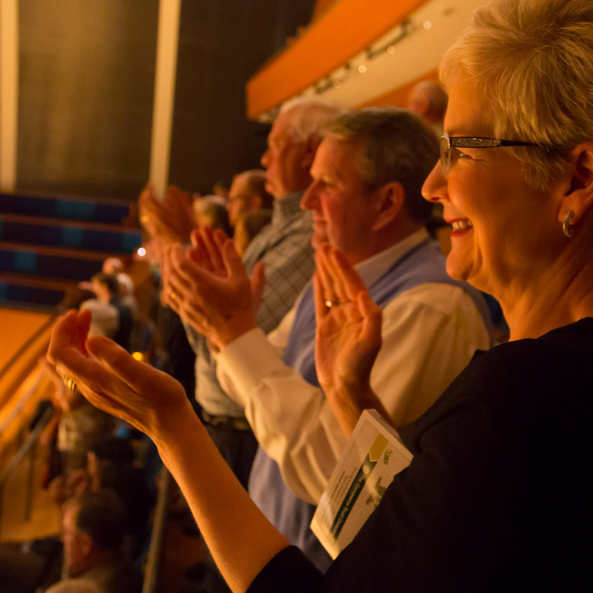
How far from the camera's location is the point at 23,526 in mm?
2337

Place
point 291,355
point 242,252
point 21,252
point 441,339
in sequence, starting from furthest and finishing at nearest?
1. point 21,252
2. point 242,252
3. point 291,355
4. point 441,339

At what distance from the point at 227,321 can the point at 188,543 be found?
125cm

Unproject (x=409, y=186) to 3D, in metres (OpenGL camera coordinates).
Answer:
(0.23, 0.22, -1.28)

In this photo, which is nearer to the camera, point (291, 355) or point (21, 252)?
point (291, 355)

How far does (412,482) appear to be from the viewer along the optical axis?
535 mm

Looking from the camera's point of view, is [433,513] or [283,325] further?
[283,325]

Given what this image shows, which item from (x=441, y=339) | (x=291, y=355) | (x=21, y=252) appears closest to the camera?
(x=441, y=339)

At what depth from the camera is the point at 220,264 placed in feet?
4.09

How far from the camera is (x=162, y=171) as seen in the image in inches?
343

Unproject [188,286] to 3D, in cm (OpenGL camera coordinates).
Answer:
(-19, 2, -111)

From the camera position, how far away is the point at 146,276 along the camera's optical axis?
206 inches

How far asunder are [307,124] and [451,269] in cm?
130

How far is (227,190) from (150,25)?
2.38m

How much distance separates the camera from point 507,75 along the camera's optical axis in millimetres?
620

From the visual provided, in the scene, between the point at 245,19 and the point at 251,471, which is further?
the point at 245,19

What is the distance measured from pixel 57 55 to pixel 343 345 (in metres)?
8.56

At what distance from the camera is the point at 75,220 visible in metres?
8.35

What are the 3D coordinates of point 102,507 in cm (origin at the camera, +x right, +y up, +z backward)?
(-54, -59, -176)

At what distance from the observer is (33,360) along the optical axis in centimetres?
561

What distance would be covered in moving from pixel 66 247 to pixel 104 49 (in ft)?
8.82

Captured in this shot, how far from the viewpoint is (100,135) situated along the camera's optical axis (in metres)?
8.56

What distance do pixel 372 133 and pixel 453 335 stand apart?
0.46 m
